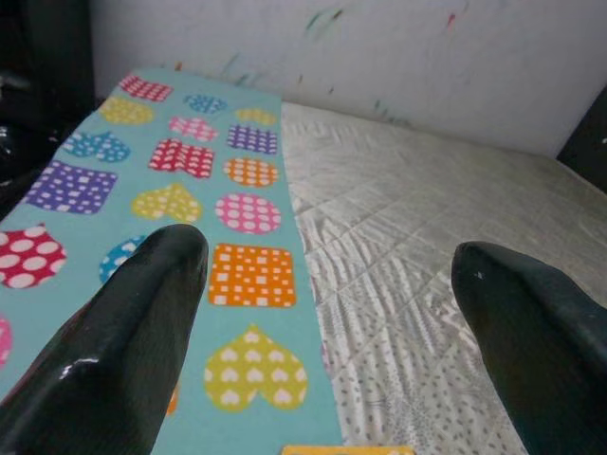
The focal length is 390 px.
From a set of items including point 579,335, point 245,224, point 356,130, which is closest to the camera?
point 579,335

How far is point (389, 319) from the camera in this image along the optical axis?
1.981 ft

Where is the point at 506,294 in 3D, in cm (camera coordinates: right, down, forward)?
(4.0, 1.4, 7.8)

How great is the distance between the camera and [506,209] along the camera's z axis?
3.510 ft

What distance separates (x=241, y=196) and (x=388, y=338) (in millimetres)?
399

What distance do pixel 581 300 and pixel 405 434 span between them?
1.519ft

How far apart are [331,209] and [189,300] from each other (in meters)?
0.749

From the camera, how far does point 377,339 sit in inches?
22.26

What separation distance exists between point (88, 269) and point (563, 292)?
59.0 centimetres

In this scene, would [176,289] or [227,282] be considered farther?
[227,282]

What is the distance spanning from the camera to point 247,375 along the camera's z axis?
0.467m

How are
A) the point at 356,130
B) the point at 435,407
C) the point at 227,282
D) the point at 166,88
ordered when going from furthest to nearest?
1. the point at 356,130
2. the point at 166,88
3. the point at 227,282
4. the point at 435,407

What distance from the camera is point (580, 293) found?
0.224 feet

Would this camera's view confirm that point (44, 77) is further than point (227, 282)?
Yes

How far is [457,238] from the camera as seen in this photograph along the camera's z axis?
866 mm

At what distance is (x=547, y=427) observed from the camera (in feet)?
0.217

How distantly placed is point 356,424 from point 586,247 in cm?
88.8

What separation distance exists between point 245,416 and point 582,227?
1.125 meters

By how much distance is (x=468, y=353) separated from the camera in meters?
0.588

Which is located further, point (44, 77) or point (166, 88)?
point (166, 88)

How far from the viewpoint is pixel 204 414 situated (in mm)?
416

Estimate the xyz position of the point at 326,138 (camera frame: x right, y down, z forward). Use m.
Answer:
(0.059, -0.263, 1.151)

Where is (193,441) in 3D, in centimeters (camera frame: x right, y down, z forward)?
(-11.6, 21.9, 39.2)
